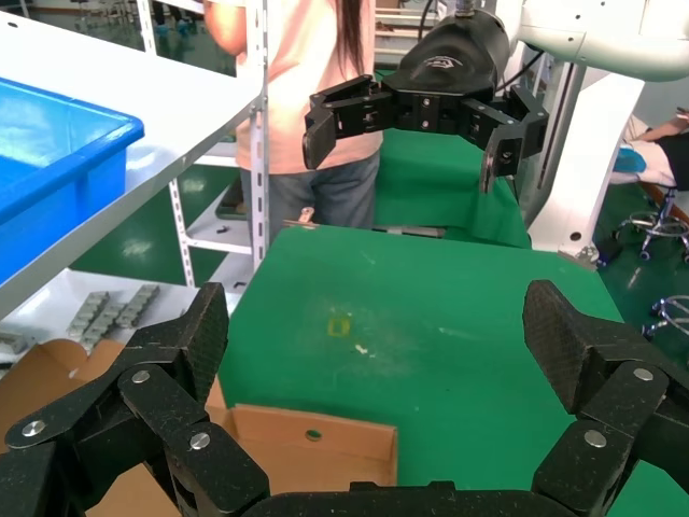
Input: Of pixel (367, 417) and pixel (574, 267), which one is farther from the camera?
A: pixel (574, 267)
B: pixel (367, 417)
Output: A
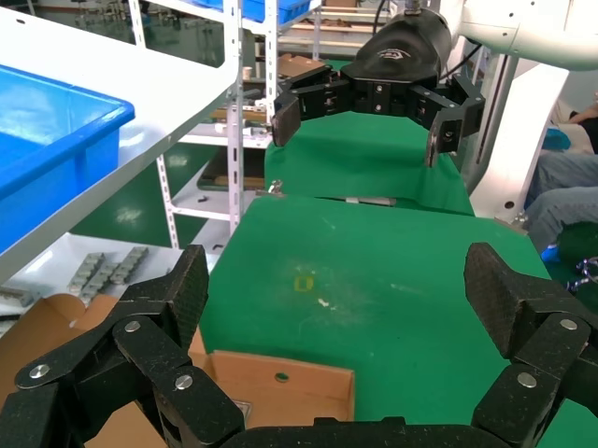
Input: Of pixel (158, 271) and pixel (594, 34), which one is farther from the camera?
A: pixel (158, 271)
B: pixel (594, 34)
Output: A
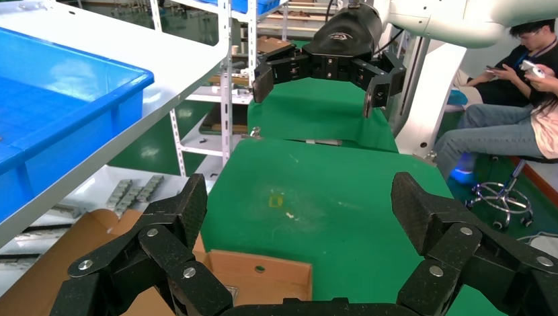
Input: Of pixel (205, 129) and pixel (323, 157), which one is farther from the camera?
A: pixel (323, 157)
B: pixel (205, 129)
Output: B
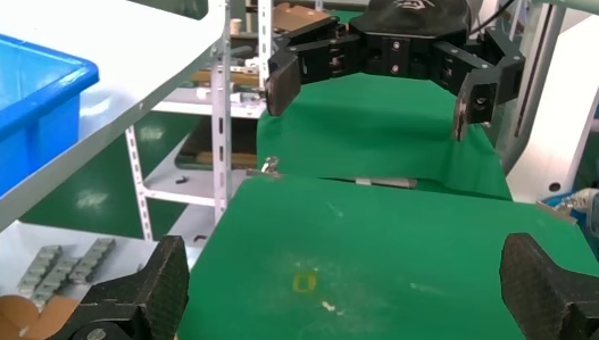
Input: Of pixel (570, 166) and pixel (3, 206), which one is farther from the camera?
A: pixel (570, 166)
B: pixel (3, 206)
Output: A
